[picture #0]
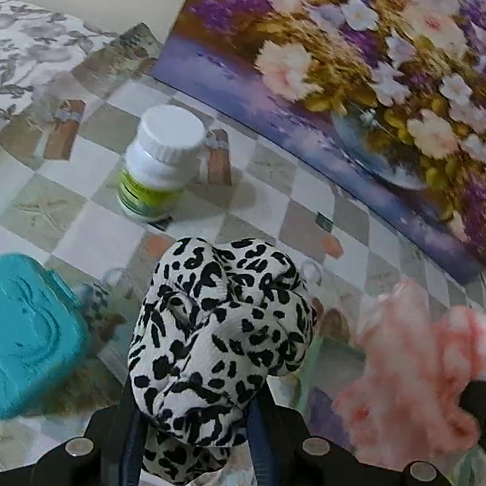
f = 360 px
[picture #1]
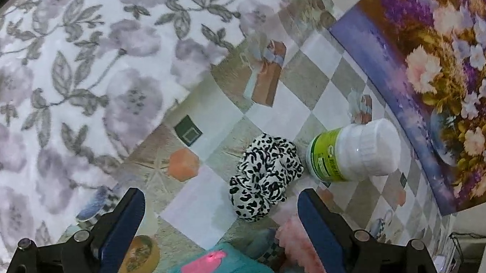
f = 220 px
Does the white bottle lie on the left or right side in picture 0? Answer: Left
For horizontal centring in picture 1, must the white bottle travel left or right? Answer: Left
